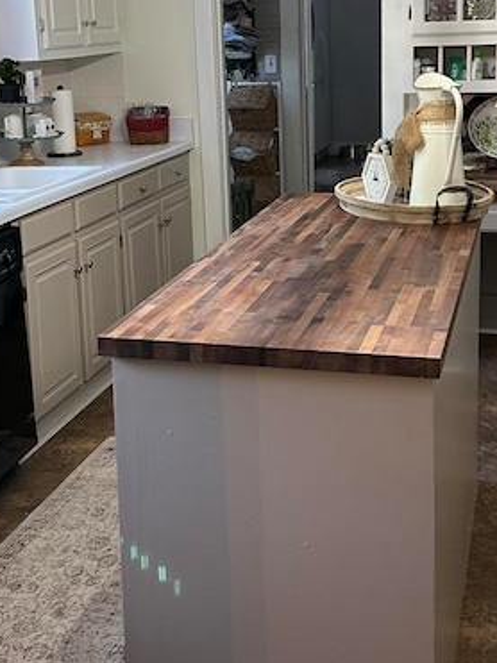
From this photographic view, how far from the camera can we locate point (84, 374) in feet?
13.0

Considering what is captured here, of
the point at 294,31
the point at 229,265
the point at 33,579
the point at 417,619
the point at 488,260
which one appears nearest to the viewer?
the point at 417,619

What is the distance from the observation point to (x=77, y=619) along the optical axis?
8.81ft

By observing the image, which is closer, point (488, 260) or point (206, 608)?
point (206, 608)

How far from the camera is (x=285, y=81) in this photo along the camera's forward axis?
6466 millimetres

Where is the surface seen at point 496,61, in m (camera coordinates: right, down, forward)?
(1.06, -1.15, 4.21)

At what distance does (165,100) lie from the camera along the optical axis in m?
4.88

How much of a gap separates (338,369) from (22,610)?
134 centimetres

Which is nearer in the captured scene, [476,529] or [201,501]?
[201,501]

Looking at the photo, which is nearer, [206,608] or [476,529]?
[206,608]

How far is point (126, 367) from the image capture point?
196 centimetres

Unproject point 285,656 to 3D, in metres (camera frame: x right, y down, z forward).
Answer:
(0.07, 0.62, 2.04)

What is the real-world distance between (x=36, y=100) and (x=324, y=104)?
4.86m

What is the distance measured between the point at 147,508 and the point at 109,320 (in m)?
2.17

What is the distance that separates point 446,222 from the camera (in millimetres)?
2742

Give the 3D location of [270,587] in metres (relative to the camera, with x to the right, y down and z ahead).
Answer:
(0.04, 0.48, 2.01)

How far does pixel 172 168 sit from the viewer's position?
185 inches

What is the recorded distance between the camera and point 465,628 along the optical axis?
8.54 feet

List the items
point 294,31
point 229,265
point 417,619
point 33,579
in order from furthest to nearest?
1. point 294,31
2. point 33,579
3. point 229,265
4. point 417,619

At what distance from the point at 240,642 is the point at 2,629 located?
854 millimetres

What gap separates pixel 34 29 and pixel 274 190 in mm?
2780

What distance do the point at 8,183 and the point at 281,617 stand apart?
2.42 meters

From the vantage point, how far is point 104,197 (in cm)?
397
